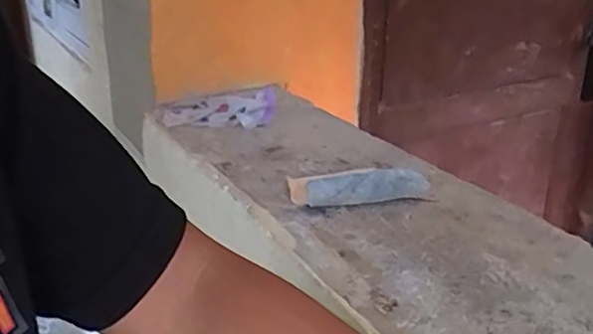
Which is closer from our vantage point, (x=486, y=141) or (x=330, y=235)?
(x=330, y=235)

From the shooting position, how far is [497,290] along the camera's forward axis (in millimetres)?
426

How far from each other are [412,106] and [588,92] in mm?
571

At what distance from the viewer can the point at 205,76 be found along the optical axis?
0.904m

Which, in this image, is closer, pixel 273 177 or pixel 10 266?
pixel 10 266

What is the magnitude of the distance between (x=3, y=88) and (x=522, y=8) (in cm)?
134.1

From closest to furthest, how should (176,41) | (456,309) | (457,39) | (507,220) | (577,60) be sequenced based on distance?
(456,309) < (507,220) < (176,41) < (457,39) < (577,60)

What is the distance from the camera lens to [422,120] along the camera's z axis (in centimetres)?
131.6

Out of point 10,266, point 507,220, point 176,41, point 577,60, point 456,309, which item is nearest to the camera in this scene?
point 10,266

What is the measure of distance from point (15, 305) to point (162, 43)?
2.142ft

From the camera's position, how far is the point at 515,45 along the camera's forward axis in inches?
55.25

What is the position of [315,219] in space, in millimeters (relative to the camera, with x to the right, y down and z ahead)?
(17, 46, 525)

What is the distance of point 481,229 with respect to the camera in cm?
50.6

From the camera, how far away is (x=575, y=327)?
0.386 metres

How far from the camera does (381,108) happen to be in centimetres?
124.9

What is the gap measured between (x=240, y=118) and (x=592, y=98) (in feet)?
3.733

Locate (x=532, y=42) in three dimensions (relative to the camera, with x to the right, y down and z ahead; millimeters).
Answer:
(557, -294, 1415)

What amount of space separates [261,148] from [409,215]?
22.3 cm

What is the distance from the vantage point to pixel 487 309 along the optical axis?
403 millimetres

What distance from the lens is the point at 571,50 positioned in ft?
4.835

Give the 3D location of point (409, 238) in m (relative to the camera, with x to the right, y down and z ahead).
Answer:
(0.093, 0.058, 0.494)

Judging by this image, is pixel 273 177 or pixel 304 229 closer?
pixel 304 229

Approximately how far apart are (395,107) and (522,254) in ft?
2.711
